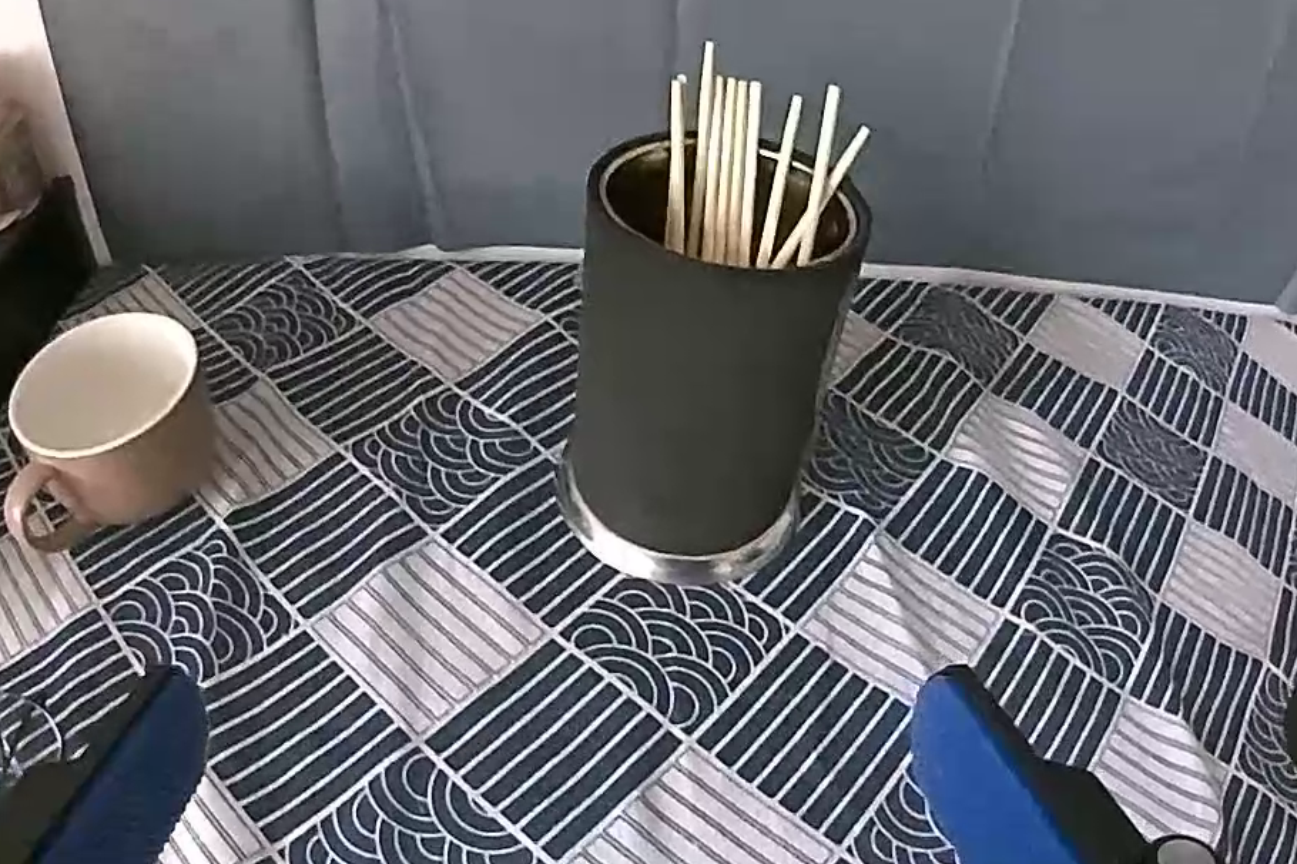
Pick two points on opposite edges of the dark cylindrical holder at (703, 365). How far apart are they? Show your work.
Actual size ≈ 9.5 cm
Edge pixels: (580, 337), (818, 398)
Size in the image = √((818 - 580)² + (398 - 337)²) = 246 px
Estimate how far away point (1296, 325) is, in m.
0.543
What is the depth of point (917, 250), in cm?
54.4
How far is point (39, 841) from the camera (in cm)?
6.9
